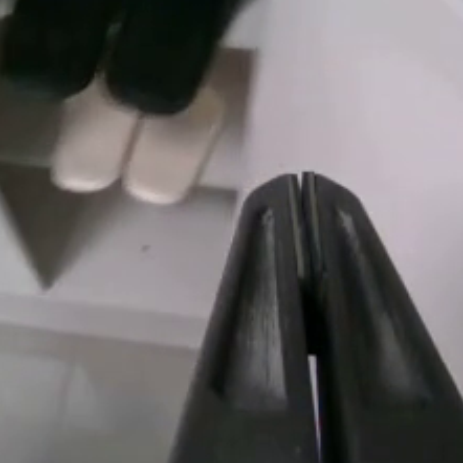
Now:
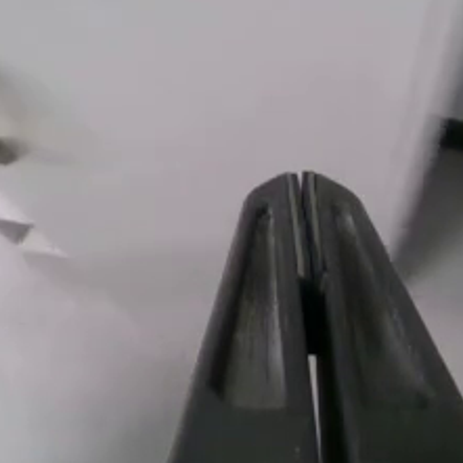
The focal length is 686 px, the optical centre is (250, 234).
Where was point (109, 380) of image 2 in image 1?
out of view
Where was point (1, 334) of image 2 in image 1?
out of view
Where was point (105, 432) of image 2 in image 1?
out of view
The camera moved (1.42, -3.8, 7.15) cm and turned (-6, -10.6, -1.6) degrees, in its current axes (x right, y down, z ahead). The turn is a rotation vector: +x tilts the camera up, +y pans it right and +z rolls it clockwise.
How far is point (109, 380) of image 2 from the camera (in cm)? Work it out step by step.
Match in image 1: out of view, so can't triangulate
Depth by eye ≈ 103.3 cm
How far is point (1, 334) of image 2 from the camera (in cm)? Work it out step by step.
Match in image 1: out of view, so can't triangulate
Depth by eye ≈ 107.8 cm
